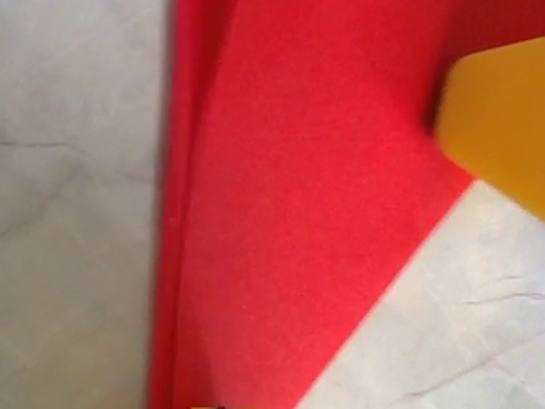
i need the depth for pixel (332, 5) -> 9.1 centimetres
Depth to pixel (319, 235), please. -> 10.2 centimetres
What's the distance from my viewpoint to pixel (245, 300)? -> 9.6 centimetres
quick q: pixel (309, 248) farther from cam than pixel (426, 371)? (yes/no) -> No
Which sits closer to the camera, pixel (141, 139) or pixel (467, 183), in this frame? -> Pixel (141, 139)
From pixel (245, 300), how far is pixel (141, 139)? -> 3.0 centimetres
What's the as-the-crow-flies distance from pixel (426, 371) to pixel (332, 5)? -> 7.6 centimetres
